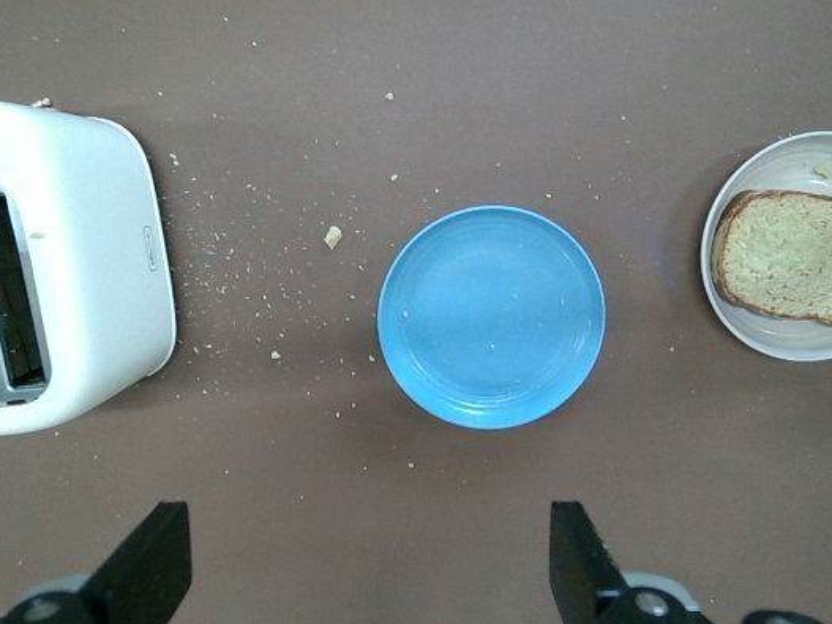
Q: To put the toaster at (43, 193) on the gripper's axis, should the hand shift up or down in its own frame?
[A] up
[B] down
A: A
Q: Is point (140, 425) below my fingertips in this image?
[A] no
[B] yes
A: A
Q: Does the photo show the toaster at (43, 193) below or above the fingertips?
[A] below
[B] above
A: B
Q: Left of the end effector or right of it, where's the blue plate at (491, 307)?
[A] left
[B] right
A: B
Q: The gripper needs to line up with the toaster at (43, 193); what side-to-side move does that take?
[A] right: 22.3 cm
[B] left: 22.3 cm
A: B
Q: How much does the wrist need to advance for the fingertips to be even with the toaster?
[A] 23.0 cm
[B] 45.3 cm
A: A
